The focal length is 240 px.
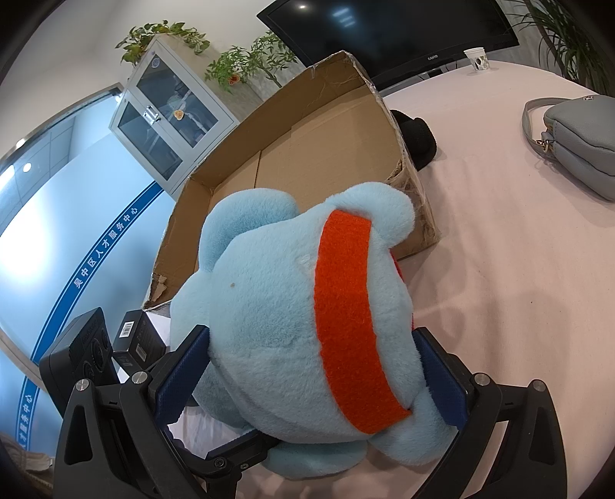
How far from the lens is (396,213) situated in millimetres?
102

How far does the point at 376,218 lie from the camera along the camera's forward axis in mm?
105

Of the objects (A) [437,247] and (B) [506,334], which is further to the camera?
(A) [437,247]

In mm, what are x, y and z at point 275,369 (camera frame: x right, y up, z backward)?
(-12, -39, -77)

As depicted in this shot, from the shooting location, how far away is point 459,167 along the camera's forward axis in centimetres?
20.4

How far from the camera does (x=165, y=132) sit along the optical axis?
38.50 inches

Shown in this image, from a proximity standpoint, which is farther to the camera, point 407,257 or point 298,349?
point 407,257

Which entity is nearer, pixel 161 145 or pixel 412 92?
pixel 412 92

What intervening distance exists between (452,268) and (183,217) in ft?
1.449

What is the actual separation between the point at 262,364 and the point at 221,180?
1.575 feet

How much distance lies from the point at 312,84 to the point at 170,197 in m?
1.418

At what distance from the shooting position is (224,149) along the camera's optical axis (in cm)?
41.2

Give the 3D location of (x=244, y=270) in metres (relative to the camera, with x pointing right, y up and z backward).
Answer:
(-0.025, -0.004, -0.091)

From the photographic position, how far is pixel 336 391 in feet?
0.234

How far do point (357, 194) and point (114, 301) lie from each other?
5.224 ft

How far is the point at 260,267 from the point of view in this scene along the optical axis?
0.089 meters

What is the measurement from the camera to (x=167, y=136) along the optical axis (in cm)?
99.5

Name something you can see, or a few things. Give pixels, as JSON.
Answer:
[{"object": "orange band", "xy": [350, 326]}, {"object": "grey bag", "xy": [577, 150]}]
